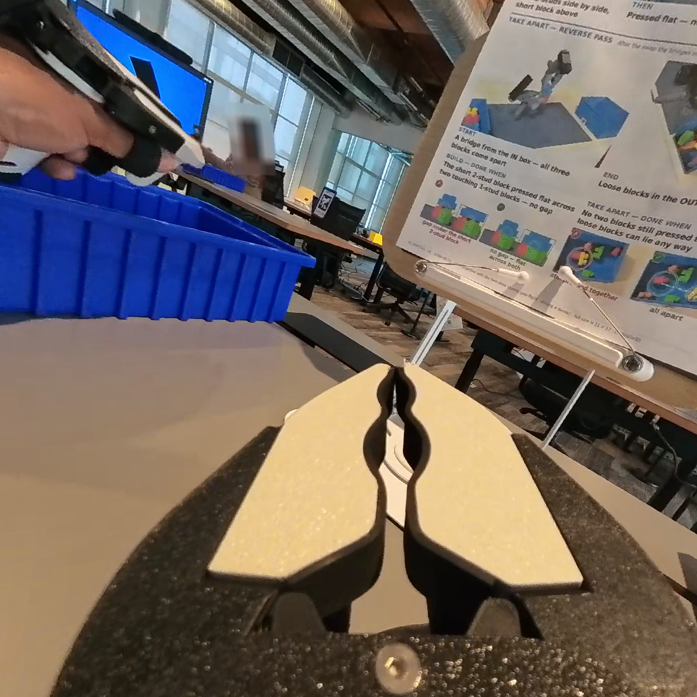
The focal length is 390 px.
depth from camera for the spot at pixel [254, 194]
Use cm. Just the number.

382.8

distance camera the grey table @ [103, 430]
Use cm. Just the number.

26.1

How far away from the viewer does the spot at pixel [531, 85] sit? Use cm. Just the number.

33.7

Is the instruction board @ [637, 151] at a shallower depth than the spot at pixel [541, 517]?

no

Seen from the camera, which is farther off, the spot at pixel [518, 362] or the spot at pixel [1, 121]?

spot at pixel [518, 362]

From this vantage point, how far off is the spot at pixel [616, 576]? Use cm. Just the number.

5.6

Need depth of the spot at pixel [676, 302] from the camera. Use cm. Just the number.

24.5

